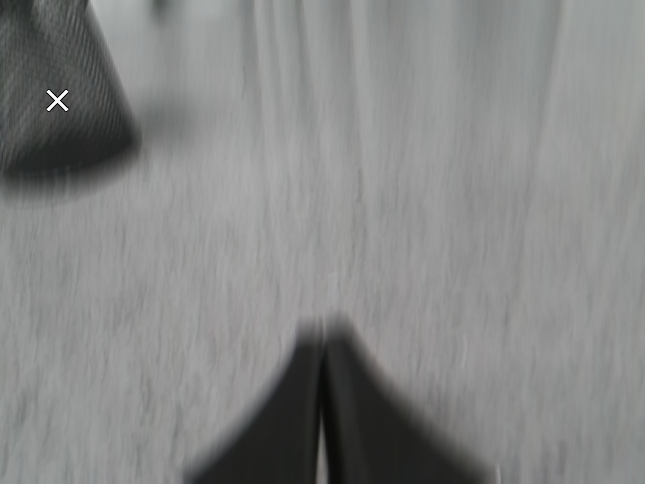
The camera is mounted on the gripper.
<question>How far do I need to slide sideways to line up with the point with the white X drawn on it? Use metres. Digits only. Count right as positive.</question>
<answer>-0.14</answer>
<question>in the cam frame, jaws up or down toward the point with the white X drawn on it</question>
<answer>up</answer>
